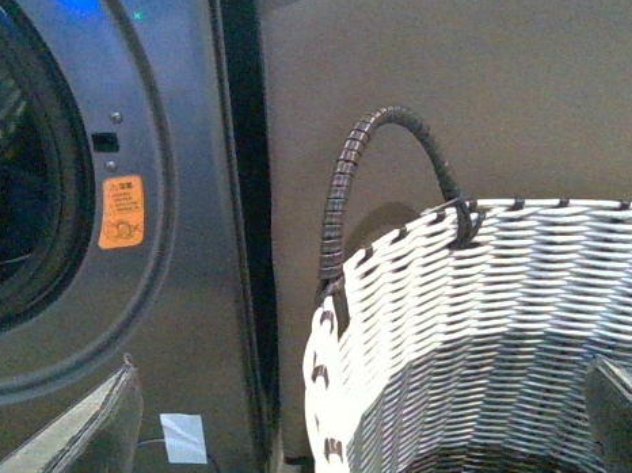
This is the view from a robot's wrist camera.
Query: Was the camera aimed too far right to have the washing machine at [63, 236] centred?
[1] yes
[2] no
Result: [1]
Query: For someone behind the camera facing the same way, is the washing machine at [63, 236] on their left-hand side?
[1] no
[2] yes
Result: [2]
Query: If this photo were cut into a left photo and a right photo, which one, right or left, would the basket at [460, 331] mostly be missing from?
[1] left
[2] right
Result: [1]
